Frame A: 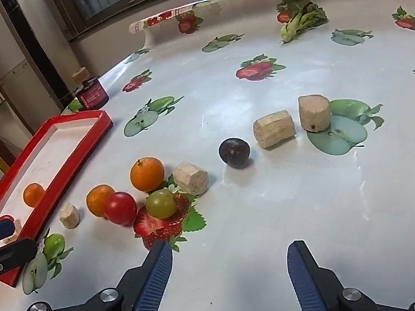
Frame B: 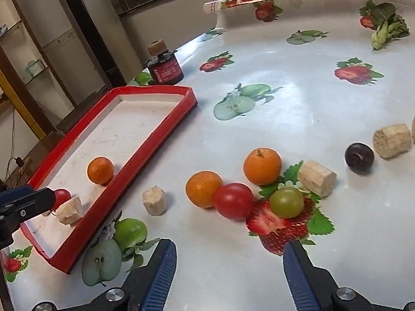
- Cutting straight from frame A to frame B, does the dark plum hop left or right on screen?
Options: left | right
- right
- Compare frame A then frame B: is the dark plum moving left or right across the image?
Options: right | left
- right
